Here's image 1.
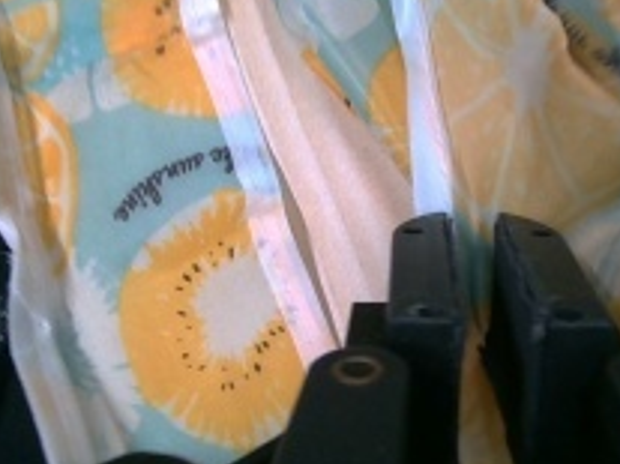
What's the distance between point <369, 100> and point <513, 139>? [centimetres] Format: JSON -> {"result_cm": 2.7}
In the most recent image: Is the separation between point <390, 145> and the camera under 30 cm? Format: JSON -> {"result": true}
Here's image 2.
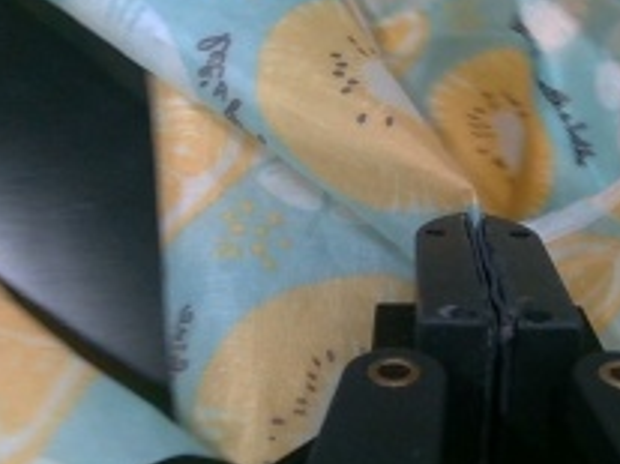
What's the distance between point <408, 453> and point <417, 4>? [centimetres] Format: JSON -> {"result_cm": 15.9}
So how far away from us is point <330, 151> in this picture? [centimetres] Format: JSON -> {"result_cm": 12.7}
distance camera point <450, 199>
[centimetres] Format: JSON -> {"result_cm": 11.7}
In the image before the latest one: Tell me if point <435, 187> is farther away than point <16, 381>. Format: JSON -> {"result": false}
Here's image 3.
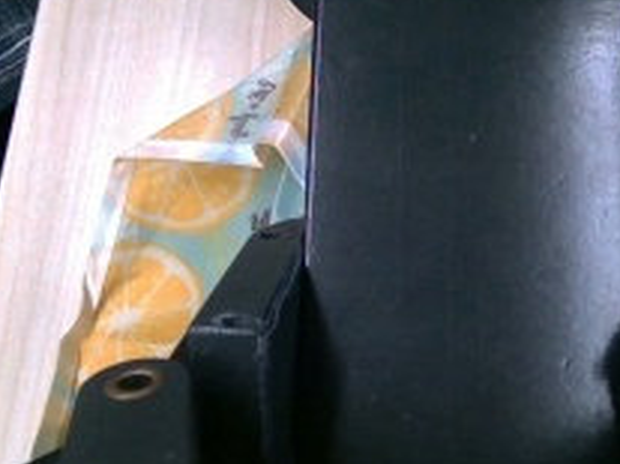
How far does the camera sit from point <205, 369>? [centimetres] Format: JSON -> {"result_cm": 7.3}
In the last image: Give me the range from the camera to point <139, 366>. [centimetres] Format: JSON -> {"result_cm": 7.3}
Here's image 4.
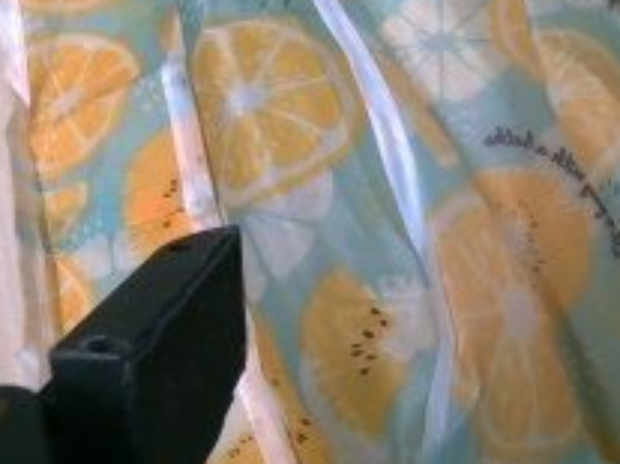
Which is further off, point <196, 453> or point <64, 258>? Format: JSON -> {"result": "point <64, 258>"}
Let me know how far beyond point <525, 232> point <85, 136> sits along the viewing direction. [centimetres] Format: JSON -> {"result_cm": 3.4}
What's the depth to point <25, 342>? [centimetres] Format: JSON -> {"result_cm": 18.1}
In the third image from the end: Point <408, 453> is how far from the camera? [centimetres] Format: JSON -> {"result_cm": 6.0}
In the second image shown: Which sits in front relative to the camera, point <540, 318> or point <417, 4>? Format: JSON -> {"result": "point <540, 318>"}
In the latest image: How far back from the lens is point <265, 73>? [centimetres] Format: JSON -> {"result_cm": 14.5}
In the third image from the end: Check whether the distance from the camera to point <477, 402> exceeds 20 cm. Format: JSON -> {"result": false}
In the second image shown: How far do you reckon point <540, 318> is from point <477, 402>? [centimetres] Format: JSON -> {"result_cm": 1.3}
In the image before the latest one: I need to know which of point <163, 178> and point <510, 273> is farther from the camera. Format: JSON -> {"result": "point <163, 178>"}
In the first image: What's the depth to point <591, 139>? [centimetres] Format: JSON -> {"result_cm": 10.1}
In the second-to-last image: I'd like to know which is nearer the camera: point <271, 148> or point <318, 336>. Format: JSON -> {"result": "point <318, 336>"}
